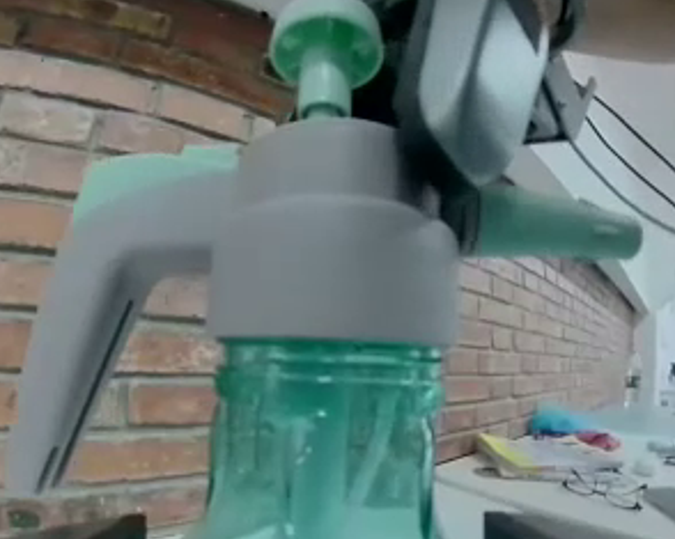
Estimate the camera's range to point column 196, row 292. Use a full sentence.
The camera sees point column 196, row 292 at a depth of 37.3 cm.
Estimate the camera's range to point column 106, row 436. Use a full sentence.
The camera sees point column 106, row 436 at a depth of 28.0 cm.
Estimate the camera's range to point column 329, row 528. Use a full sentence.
The camera sees point column 329, row 528 at a depth of 5.2 cm.
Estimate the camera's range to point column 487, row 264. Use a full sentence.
The camera sees point column 487, row 264 at a depth of 78.3 cm.
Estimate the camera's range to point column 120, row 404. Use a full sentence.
The camera sees point column 120, row 404 at a depth of 29.7 cm.
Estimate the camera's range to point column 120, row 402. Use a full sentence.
The camera sees point column 120, row 402 at a depth of 29.8 cm.
